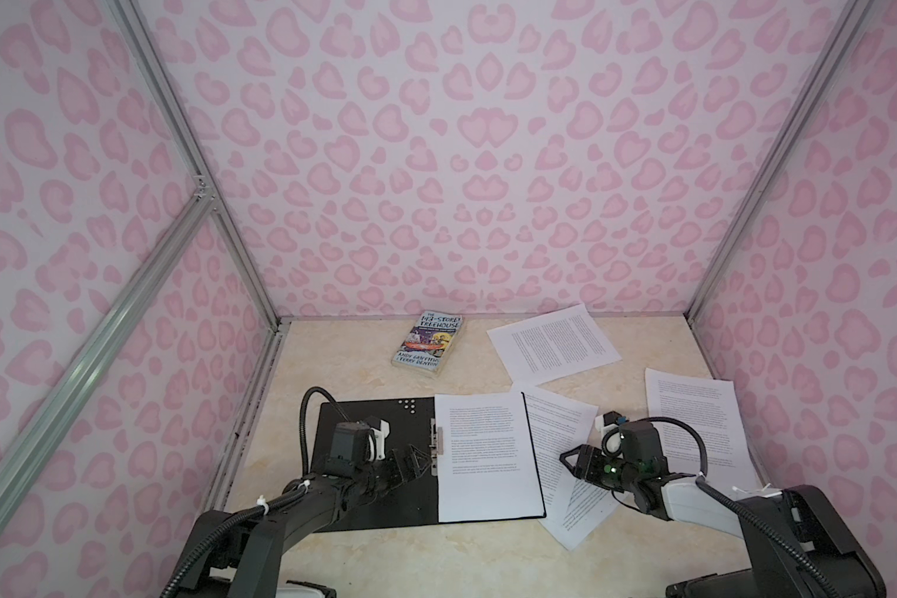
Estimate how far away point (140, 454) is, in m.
0.777
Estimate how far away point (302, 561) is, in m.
0.836
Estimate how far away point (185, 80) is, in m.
0.812
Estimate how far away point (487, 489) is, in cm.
91.4
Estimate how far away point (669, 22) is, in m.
0.764
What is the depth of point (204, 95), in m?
0.835
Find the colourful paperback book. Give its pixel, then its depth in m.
(425, 346), 1.133 m
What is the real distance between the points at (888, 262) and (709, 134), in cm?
40.0
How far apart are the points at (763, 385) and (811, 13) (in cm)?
70.6
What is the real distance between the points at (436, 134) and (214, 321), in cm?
64.7
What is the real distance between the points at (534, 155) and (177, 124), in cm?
70.4
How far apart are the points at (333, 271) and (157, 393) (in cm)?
49.9
